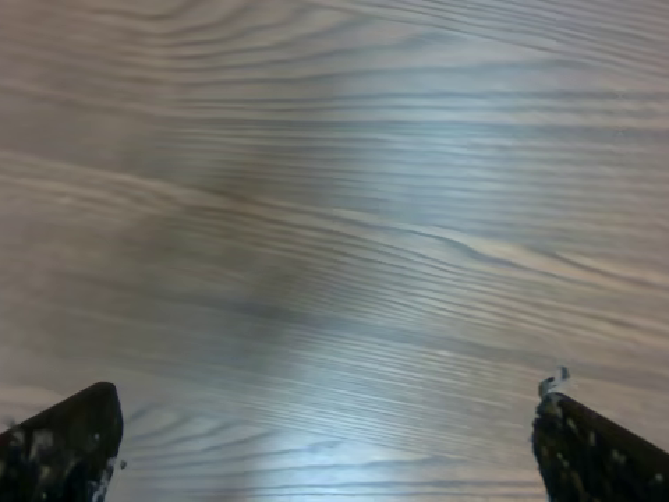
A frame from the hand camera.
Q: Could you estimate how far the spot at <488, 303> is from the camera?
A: approx. 0.311 metres
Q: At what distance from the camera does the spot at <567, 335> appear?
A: approx. 0.315 metres
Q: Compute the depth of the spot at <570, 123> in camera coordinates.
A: approx. 0.290 metres
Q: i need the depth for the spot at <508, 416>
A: approx. 0.326 metres
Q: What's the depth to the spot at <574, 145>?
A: approx. 0.293 metres
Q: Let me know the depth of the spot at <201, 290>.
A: approx. 0.308 metres
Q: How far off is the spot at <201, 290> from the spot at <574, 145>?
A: approx. 0.265 metres
